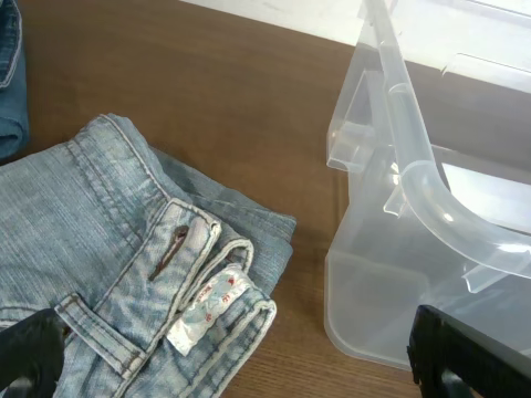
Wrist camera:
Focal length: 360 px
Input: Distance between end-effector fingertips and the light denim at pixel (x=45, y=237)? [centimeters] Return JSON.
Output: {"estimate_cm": 14.1}
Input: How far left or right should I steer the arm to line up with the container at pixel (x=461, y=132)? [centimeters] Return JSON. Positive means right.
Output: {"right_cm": 23.0}
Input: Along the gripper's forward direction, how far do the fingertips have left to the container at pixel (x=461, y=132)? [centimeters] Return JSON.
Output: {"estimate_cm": 29.2}
